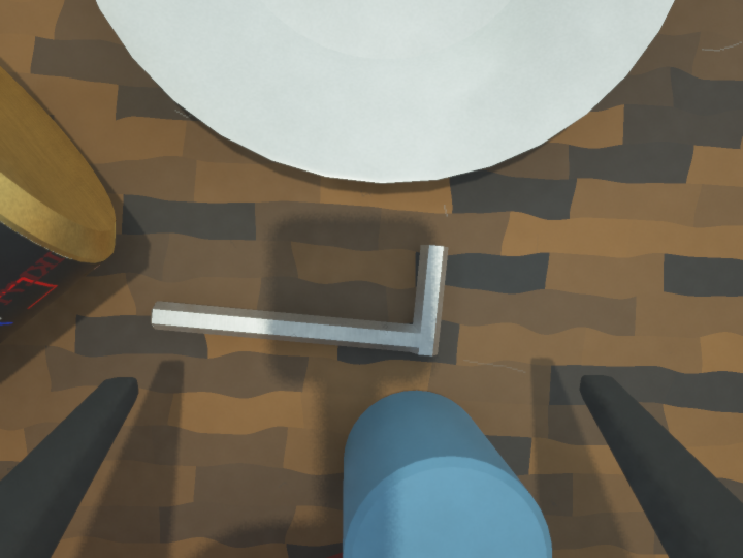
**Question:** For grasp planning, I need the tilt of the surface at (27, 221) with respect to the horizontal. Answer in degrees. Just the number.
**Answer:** 66

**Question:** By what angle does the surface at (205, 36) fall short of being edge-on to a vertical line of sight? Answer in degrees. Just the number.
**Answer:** 66

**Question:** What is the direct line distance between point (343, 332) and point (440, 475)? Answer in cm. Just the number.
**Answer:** 5.4

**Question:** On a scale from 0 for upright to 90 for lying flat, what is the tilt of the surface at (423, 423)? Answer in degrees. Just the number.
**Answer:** 0

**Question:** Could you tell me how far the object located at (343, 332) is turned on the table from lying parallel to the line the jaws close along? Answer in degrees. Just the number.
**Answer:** 6

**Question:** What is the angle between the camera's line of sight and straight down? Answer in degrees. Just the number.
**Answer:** 3

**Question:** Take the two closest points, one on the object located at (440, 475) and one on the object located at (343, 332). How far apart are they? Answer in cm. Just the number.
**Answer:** 1.0

